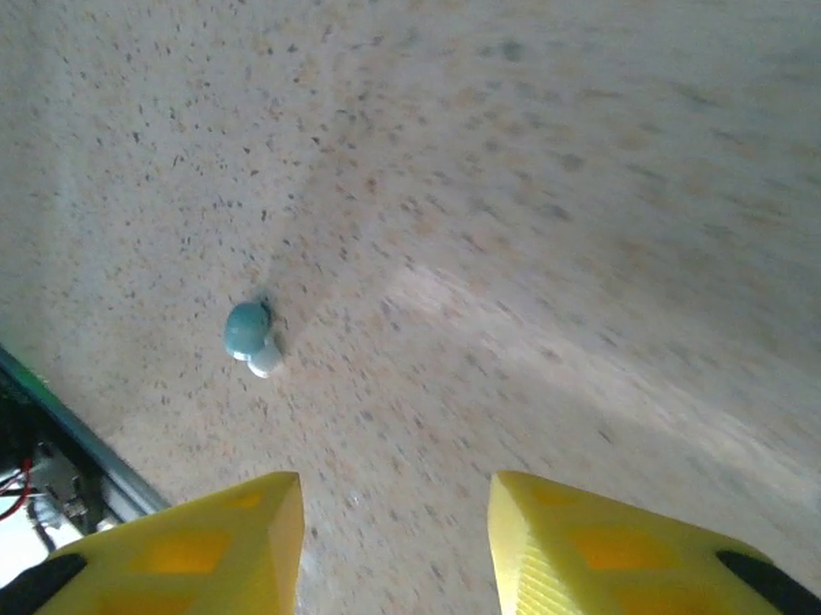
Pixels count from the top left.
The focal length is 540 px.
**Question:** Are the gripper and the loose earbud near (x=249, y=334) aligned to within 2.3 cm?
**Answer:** no

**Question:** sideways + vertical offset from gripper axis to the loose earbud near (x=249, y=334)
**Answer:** left: 5.0 cm and down: 2.2 cm

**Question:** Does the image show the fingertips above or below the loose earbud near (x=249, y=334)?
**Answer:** below

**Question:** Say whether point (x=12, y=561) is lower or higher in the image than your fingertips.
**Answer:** lower

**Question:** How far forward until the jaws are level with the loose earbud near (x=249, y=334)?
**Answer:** 9.5 cm

